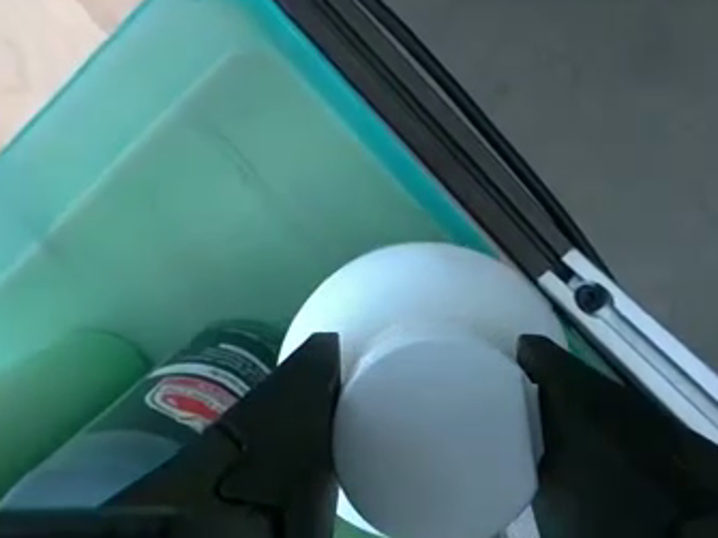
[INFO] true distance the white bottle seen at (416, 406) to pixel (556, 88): 105.0 cm
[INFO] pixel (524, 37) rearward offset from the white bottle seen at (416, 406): 95.3 cm
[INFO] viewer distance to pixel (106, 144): 26.2 cm
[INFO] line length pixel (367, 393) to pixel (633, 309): 17.3 cm
